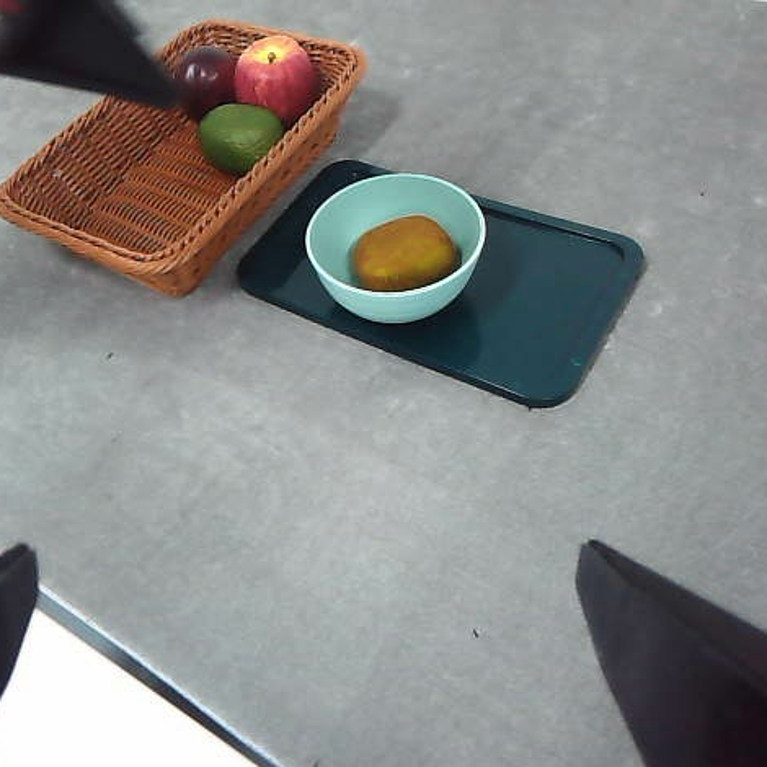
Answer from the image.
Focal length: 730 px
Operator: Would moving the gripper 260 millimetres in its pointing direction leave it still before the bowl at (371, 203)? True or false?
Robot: true
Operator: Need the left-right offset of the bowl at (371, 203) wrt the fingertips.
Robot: 1.8 inches to the right
